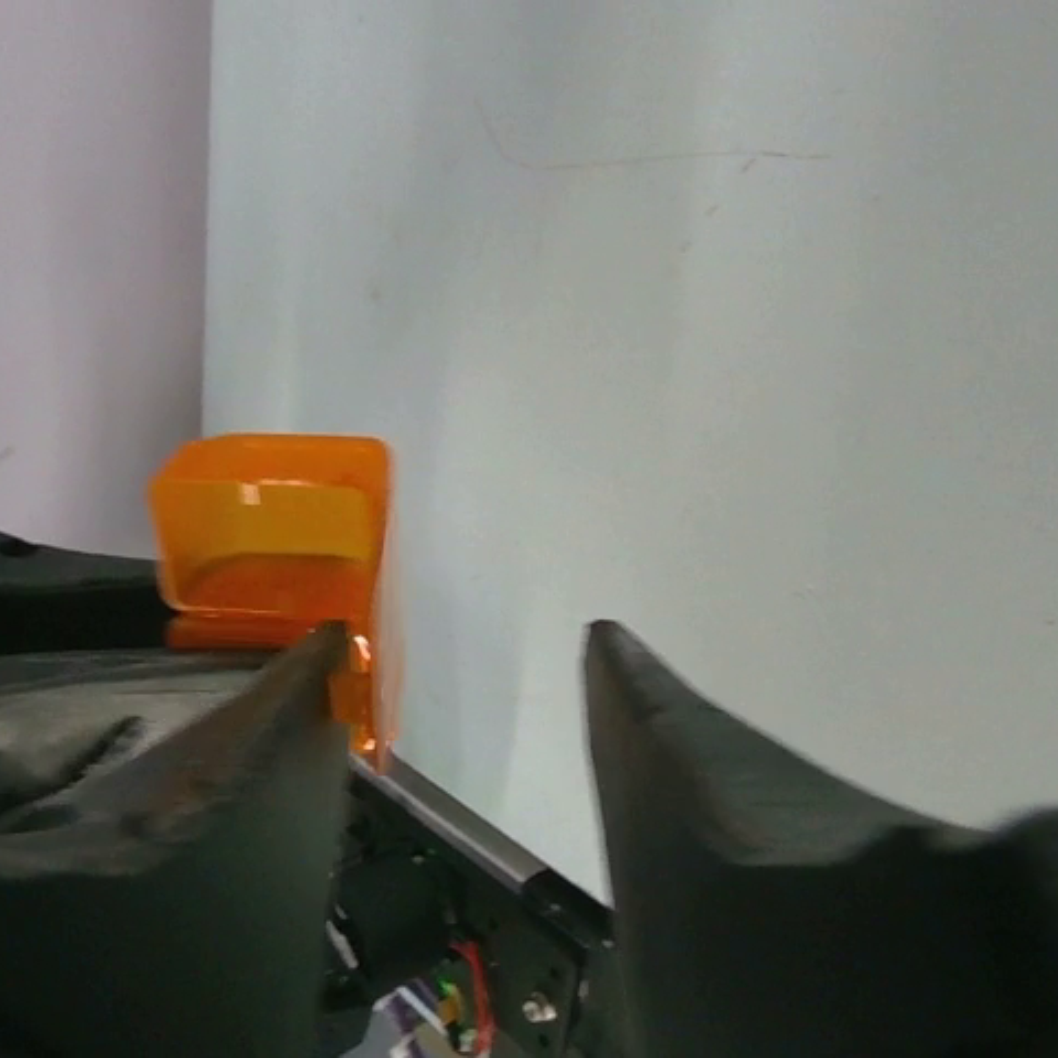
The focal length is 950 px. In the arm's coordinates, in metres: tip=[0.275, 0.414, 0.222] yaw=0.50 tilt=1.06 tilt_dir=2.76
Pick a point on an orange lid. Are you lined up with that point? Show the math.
Orange lid: at (274, 501)
Where the gripper would land if it went straight down: (978, 528)
Gap right in the image: about -0.029 m
Gap up in the image: about 0.022 m
Image right, in the arm's axes = (cos(yaw), sin(yaw)) = (cos(0.50), sin(0.50)) = (0.878, 0.479)
Image up, in the arm's axes = (-sin(yaw), cos(yaw)) = (-0.479, 0.878)
Move = gap right * image right + gap up * image up = -0.029 * (0.878, 0.479) + 0.022 * (-0.479, 0.878) = (-0.036, 0.005) m
Target = tip + move = (0.275, 0.414) + (-0.036, 0.005) = (0.239, 0.419) m
Length of the move = sqrt((-0.036)^2 + 0.005^2) = 0.036 m
Lined up (within 0.02 m)? 0.036 >= 0.02, so no
